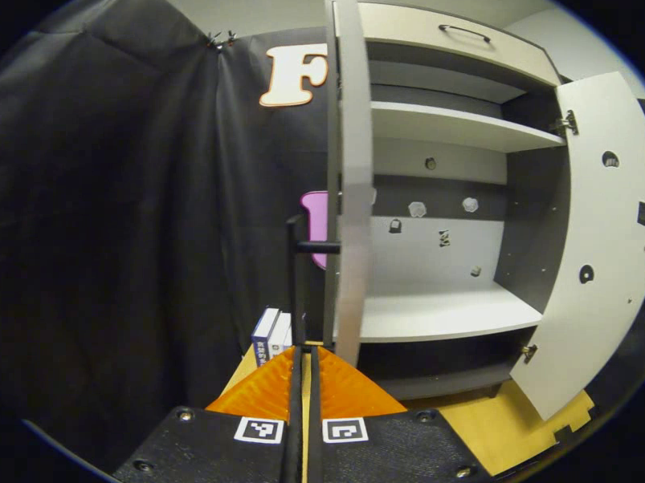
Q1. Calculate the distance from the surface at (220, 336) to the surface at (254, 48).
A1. Roughly 112.9 cm

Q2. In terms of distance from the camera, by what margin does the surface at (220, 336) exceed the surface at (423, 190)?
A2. Roughly 23.9 cm

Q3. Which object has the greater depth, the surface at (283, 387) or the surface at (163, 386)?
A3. The surface at (163, 386)

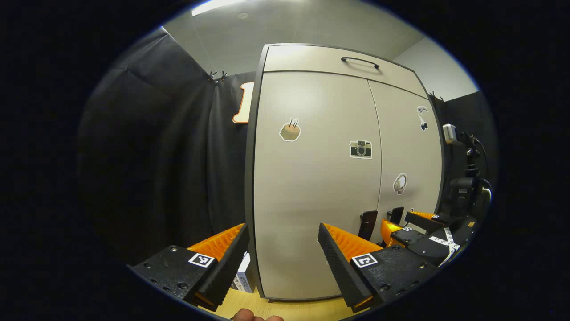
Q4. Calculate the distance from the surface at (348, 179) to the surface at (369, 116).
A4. Roughly 15.5 cm

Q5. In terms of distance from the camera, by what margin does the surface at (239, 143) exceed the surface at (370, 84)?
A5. Roughly 41.6 cm

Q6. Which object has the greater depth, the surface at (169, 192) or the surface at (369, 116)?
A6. The surface at (169, 192)

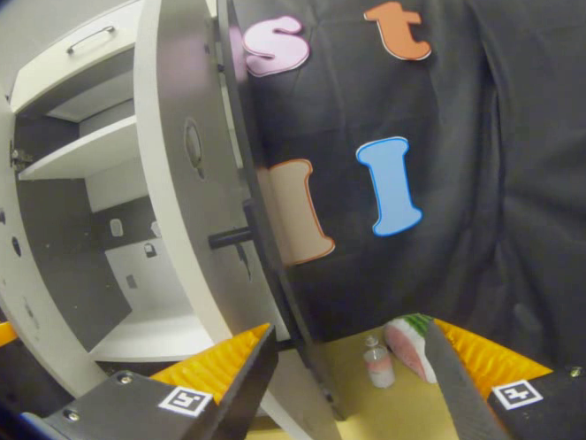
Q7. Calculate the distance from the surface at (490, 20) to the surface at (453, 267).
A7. Roughly 81.7 cm

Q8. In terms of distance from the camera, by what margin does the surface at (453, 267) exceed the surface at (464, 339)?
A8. Roughly 59.7 cm

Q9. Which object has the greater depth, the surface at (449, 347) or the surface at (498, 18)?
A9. The surface at (498, 18)

